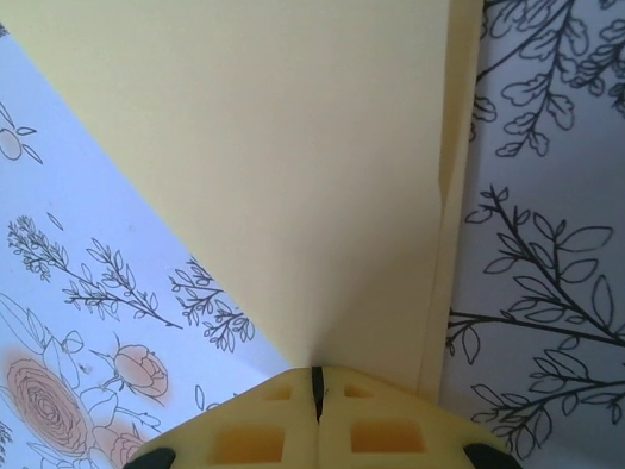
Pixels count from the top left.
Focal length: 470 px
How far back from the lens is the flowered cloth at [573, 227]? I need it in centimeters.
6.4 centimeters.
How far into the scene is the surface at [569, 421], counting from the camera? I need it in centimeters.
7.5 centimeters.
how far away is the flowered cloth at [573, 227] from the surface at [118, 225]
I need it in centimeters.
9.0 centimeters.
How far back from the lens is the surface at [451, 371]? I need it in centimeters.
8.1 centimeters.
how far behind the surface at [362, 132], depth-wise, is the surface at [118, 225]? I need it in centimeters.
3.5 centimeters.
